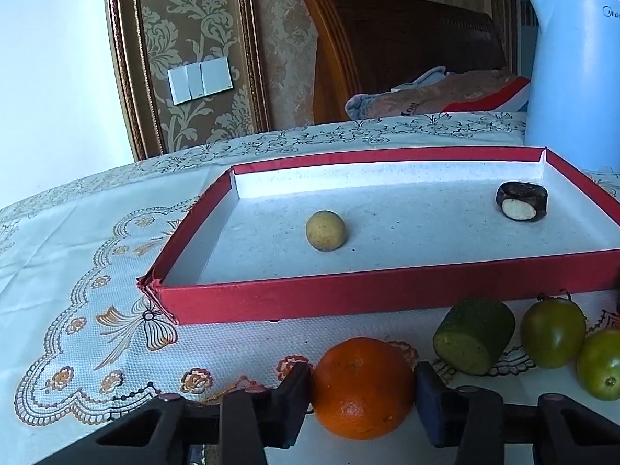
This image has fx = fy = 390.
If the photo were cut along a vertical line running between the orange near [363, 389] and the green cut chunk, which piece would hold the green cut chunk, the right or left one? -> right
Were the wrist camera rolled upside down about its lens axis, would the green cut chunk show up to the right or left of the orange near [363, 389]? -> left
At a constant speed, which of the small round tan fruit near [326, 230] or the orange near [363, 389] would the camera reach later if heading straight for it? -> the small round tan fruit
